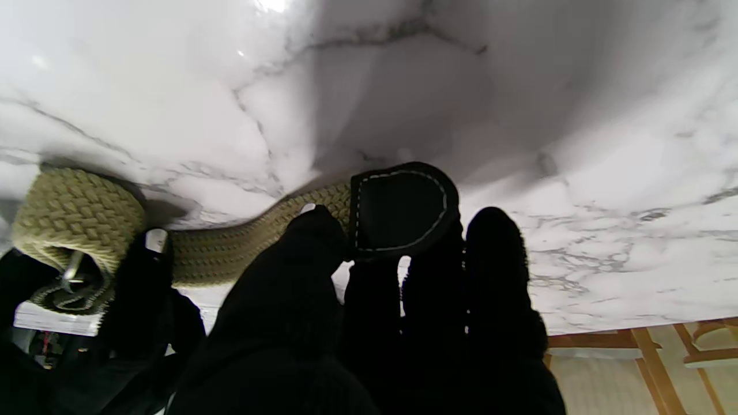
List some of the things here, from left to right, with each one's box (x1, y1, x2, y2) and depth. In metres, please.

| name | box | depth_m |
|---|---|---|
| wooden chair | [544, 328, 686, 415] | 0.442 |
| wooden chair | [674, 318, 738, 369] | 0.397 |

